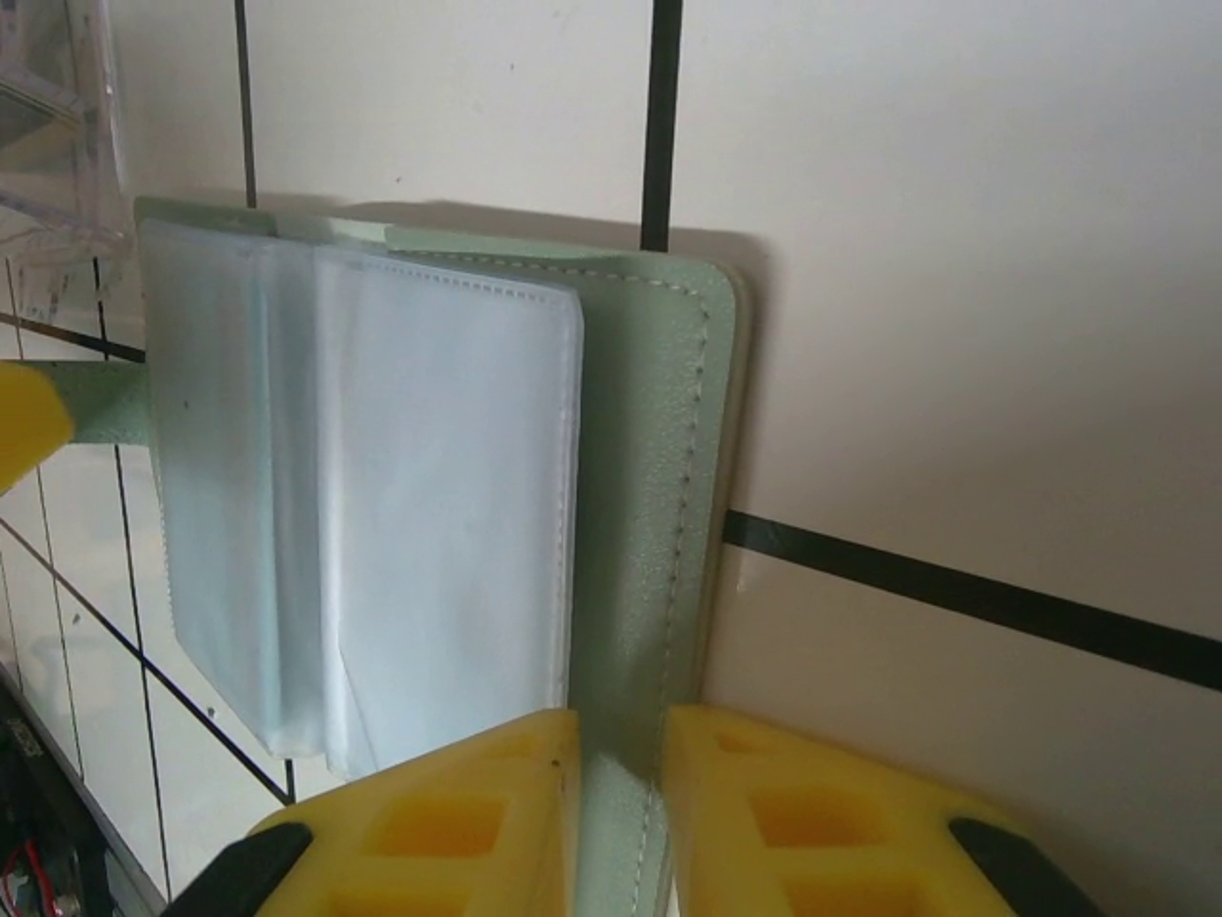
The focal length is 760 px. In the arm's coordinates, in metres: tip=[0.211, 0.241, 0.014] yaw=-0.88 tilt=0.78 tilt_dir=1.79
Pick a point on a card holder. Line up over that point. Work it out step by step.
Card holder: at (659, 478)
Going straight down, the gripper lands at: (630, 742)
Offset right in the image: about 0.006 m
Offset up in the image: about 0.034 m
Image right, in the arm's axes = (cos(yaw), sin(yaw)) = (cos(-0.88), sin(-0.88)) = (0.637, -0.771)
Image up, in the arm's axes = (-sin(yaw), cos(yaw)) = (0.771, 0.637)
Move = offset right * image right + offset up * image up = 0.006 * (0.637, -0.771) + 0.034 * (0.771, 0.637) = (0.030, 0.017) m
Target = tip + move = (0.211, 0.241) + (0.030, 0.017) = (0.241, 0.258) m
Length of the move = sqrt(0.030^2 + 0.017^2) = 0.034 m
Lined up before moving (within 0.02 m)? 0.034 >= 0.02, so no
